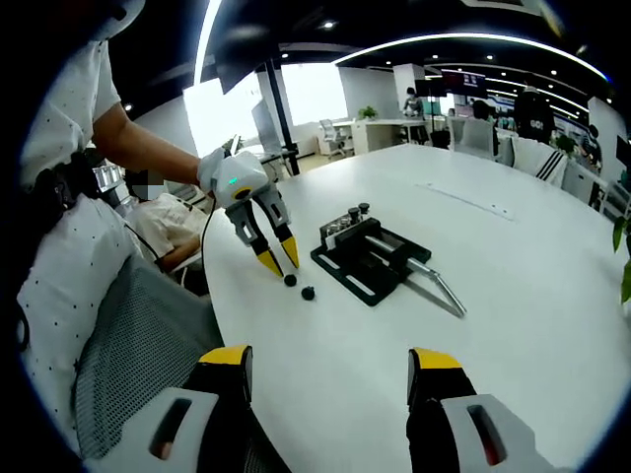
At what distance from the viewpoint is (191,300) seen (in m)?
0.282

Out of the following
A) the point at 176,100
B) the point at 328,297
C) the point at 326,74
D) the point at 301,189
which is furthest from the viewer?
the point at 326,74

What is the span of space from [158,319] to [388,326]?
0.946 ft

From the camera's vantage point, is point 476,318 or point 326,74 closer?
point 476,318

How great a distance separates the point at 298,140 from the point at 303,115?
0.652m

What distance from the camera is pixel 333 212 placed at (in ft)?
1.583

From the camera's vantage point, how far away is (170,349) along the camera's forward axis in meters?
0.175

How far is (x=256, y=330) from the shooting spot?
25.1 centimetres

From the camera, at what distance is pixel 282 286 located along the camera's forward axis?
312 mm

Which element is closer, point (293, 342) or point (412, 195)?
point (293, 342)

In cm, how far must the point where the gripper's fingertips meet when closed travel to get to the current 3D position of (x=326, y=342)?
10.8

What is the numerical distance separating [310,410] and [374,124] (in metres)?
4.108

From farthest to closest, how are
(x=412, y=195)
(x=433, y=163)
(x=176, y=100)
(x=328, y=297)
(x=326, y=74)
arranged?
(x=326, y=74) > (x=176, y=100) > (x=433, y=163) > (x=412, y=195) > (x=328, y=297)

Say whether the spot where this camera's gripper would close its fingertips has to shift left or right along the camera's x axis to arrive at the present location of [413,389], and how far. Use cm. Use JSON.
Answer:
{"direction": "right", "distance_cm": 3.4}

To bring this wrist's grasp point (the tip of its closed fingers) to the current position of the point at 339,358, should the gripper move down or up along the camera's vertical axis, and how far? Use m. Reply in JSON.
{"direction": "down", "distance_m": 0.055}

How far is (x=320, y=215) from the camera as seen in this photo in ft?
1.571

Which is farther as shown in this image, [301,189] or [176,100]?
[176,100]

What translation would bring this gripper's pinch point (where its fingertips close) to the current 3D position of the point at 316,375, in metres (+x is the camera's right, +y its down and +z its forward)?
(-0.013, 0.070, 0.066)

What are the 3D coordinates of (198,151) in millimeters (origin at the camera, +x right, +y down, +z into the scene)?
(-2678, -2101, 3471)

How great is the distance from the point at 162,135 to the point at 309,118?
346.7 cm

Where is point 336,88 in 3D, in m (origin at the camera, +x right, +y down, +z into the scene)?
(0.293, -4.169, 4.180)

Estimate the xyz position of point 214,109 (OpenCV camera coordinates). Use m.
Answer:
(-2.328, -2.958, 3.199)

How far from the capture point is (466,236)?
327 mm

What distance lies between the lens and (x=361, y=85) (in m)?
4.322

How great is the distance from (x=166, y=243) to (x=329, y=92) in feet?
17.473

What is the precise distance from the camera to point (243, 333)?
0.250 metres

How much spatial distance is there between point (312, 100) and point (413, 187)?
198.98 inches
